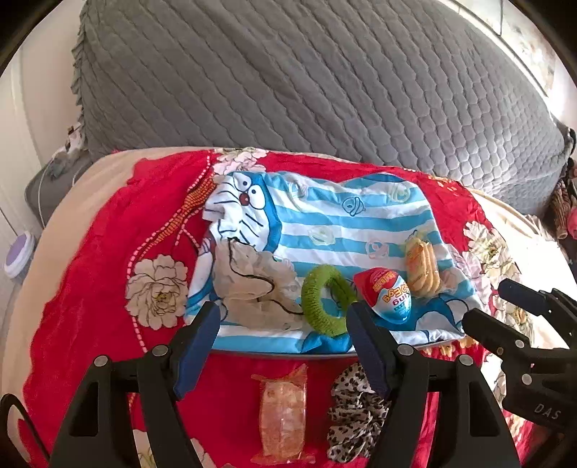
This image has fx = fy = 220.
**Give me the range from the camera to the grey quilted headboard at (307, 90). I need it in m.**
Roughly 0.395 m from the viewpoint.

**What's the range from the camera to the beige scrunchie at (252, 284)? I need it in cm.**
The depth is 18.8 cm.

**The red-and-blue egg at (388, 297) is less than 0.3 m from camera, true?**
Yes

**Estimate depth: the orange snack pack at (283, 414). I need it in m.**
Looks like 0.152 m.

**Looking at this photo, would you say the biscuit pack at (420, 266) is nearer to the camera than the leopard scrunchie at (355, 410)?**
No

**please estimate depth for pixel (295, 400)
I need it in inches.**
6.3 in from the camera.

